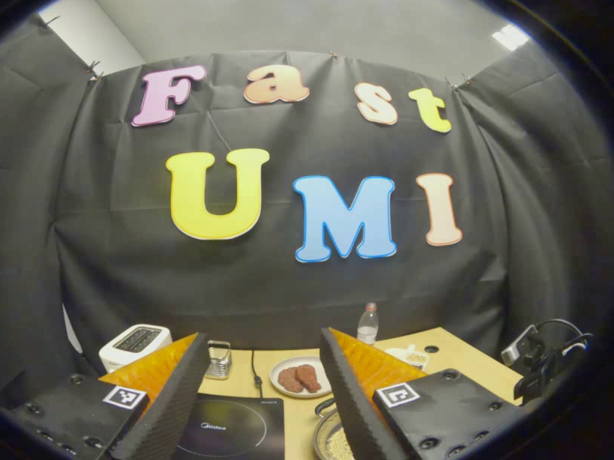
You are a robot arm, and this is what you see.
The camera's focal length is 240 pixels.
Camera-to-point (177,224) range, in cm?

Around 67.3 cm.

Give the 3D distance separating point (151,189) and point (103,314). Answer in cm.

~58.7 cm

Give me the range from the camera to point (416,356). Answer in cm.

Around 61.0 cm.

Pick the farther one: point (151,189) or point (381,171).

Point (381,171) is the farther one.

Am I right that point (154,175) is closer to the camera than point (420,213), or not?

yep

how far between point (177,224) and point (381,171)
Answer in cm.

Close to 73.1 cm.

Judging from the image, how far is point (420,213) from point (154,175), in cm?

approx 95.9 cm

